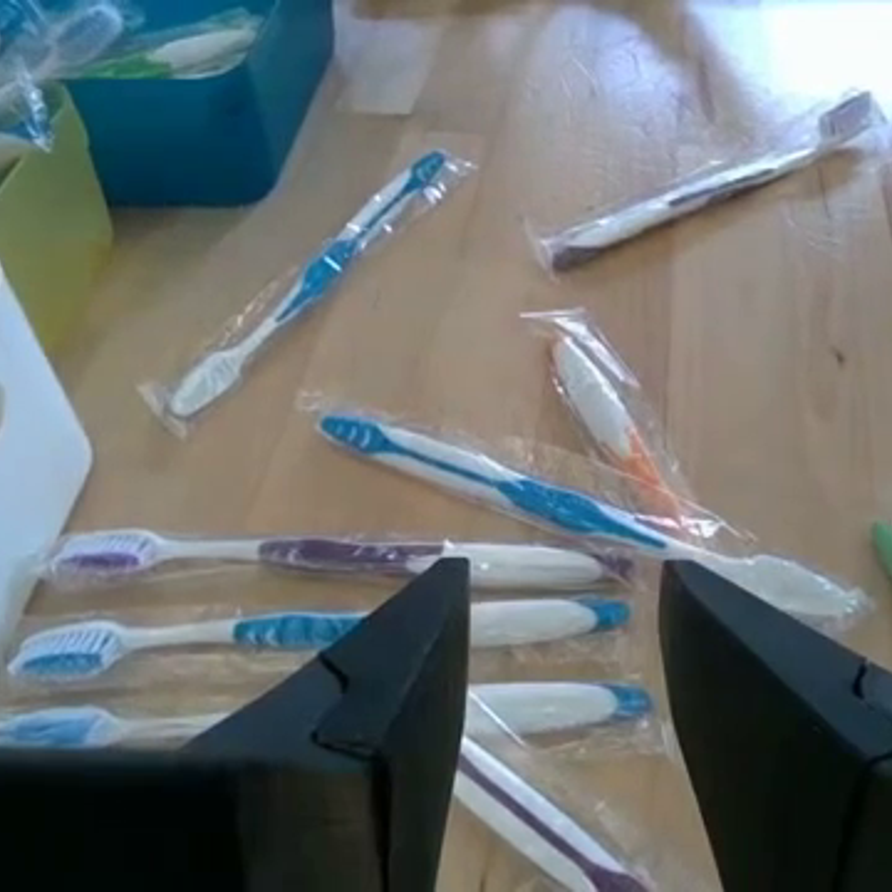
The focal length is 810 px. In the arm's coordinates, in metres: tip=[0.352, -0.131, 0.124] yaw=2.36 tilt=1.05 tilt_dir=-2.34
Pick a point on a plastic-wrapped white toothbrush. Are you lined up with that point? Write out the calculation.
Plastic-wrapped white toothbrush: pixel (97, 558)
Where the gripper would land if lowered straight down: (537, 831)
Gap right in the picture ≈ -0.139 m
Gap up in the picture ≈ 0.085 m
Picture right, in the arm's axes = (cos(yaw), sin(yaw)) = (cos(2.36), sin(2.36)) = (-0.710, 0.704)
Picture up, in the arm's axes = (-sin(yaw), cos(yaw)) = (-0.704, -0.710)
Move = gap right · picture right + gap up · picture up = -0.139 · (-0.710, 0.704) + 0.085 · (-0.704, -0.710) = (0.039, -0.158) m
New position = tip + move = (0.352, -0.131) + (0.039, -0.158) = (0.391, -0.289) m
Length of the move = √(0.039² + (-0.158)²) = 0.163 m
Lined up (within 0.02 m)? 0.163 ≥ 0.02, so no
